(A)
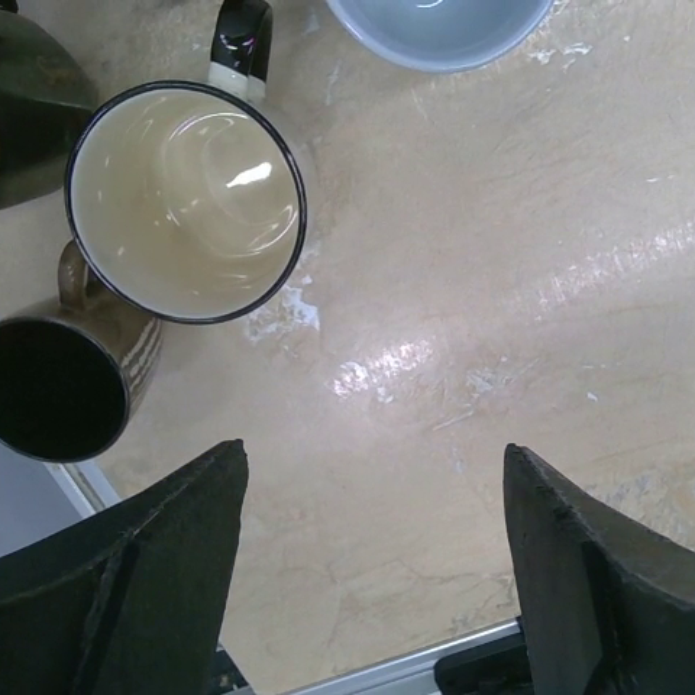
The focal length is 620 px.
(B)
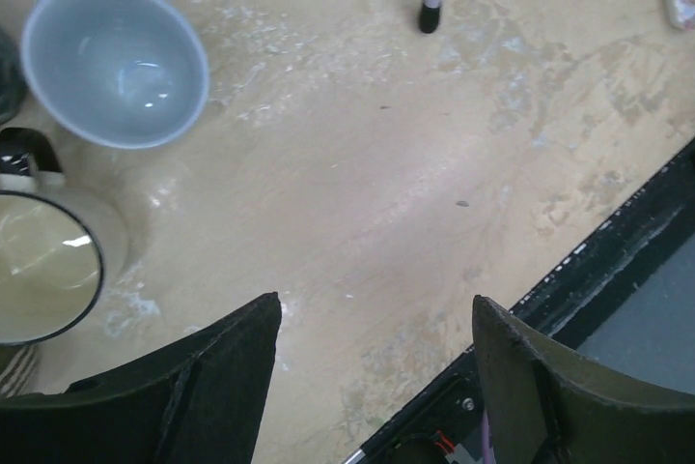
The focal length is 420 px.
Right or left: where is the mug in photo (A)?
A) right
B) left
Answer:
B
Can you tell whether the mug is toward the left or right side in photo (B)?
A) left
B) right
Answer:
A
